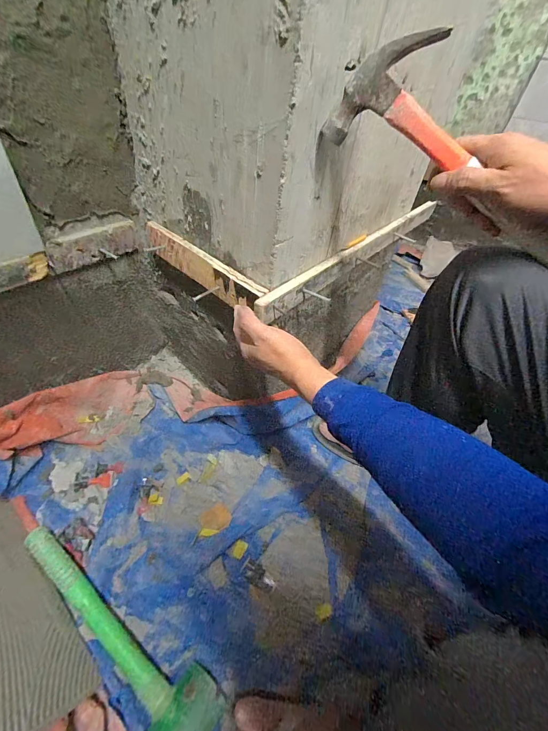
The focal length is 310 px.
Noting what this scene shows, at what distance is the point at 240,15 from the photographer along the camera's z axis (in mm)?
260

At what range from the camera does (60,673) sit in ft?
1.214

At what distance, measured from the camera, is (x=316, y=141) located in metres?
0.325

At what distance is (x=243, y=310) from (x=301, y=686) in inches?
19.48

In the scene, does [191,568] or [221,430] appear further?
[221,430]

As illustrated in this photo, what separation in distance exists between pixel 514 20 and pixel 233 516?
5.538ft

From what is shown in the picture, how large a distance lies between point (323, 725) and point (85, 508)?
1.475 ft

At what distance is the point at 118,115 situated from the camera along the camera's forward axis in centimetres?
42.9

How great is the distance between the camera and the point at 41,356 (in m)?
0.567

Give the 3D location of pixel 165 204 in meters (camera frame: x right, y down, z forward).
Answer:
(-0.182, -0.271, 0.488)

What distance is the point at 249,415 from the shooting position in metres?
0.641

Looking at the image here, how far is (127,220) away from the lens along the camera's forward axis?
0.534 metres

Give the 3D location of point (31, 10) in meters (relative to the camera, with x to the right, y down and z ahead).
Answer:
(-0.277, -0.405, 0.304)

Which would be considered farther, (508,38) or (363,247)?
(508,38)

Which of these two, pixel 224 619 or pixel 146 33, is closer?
pixel 146 33

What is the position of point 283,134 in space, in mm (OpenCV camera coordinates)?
(9, -235, 294)

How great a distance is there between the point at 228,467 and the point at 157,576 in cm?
20.4

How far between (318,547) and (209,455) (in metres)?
0.260

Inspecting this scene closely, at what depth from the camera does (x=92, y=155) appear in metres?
0.435

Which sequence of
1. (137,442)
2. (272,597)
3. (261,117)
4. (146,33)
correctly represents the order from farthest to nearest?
1. (137,442)
2. (272,597)
3. (146,33)
4. (261,117)

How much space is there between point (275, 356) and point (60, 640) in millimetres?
430

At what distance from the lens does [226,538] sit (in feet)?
1.860

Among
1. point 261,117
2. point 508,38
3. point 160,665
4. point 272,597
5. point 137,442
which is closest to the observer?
point 261,117
